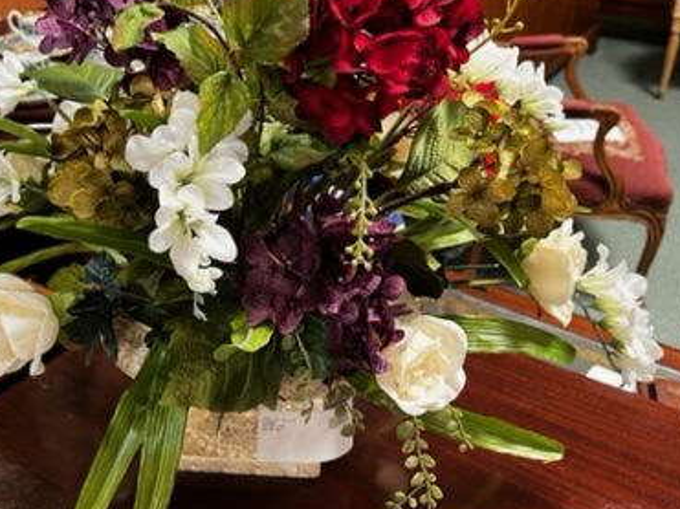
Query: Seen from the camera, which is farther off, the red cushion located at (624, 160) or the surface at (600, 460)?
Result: red cushion located at (624, 160)
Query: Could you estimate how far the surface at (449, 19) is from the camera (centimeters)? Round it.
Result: 89
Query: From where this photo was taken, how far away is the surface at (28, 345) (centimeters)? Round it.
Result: 100
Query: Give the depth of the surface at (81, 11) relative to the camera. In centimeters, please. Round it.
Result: 99
